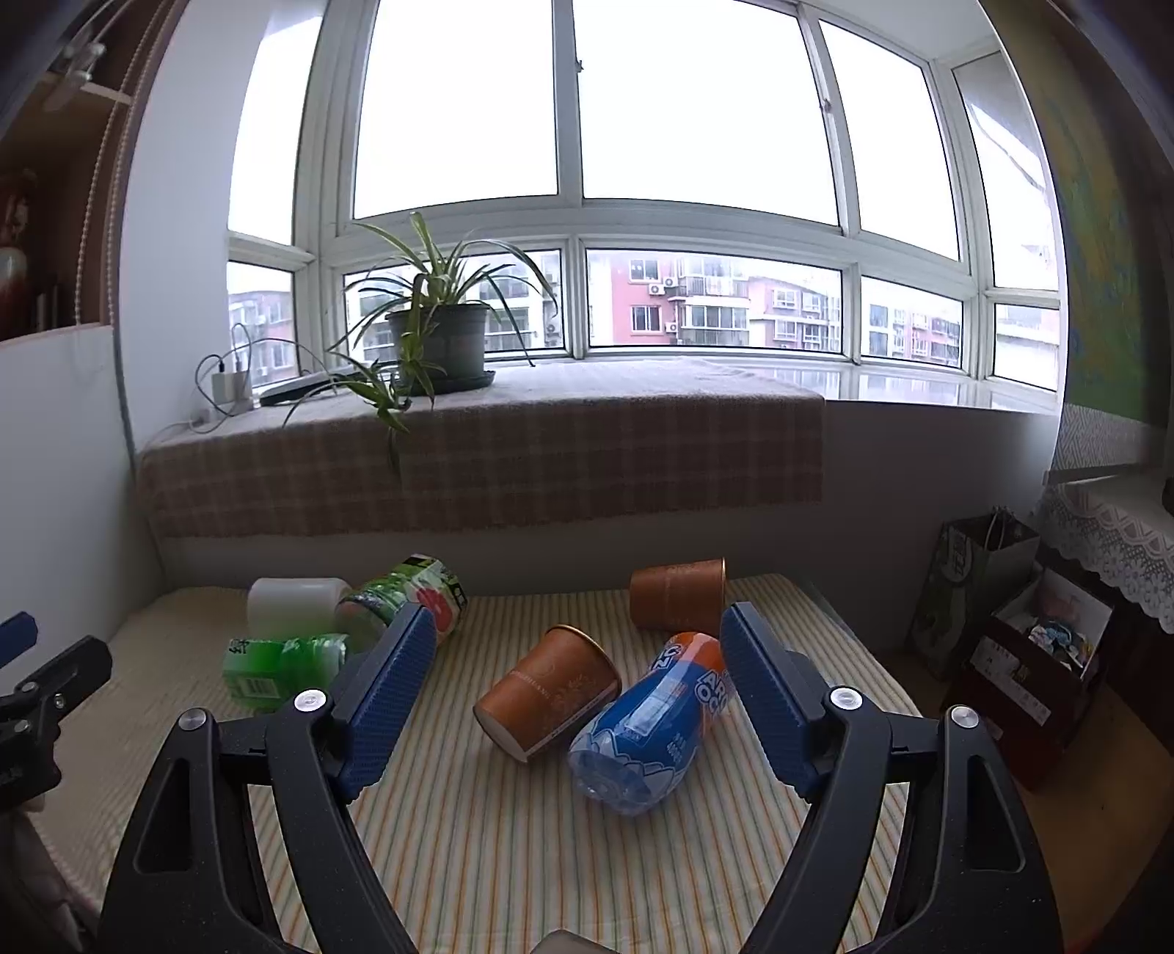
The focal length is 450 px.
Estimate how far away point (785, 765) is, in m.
0.069
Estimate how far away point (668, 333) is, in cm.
118.5
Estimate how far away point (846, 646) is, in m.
0.338
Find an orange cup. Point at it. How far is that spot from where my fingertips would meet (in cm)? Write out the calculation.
Where the fingertips would meet: at (582, 613), depth: about 12.9 cm
Orange cup: at (679, 597), depth: about 36.7 cm
Forward = object depth - fingertip depth = 36.7 - 12.9 = 23.8 cm
Right of the fingertips: about 8.3 cm
Down from the fingertips: about 5.5 cm
Straight-line distance = sqrt(forward^2 + right^2 + down^2) = sqrt(23.8^2 + 8.3^2 + 5.5^2) = 25.8 cm
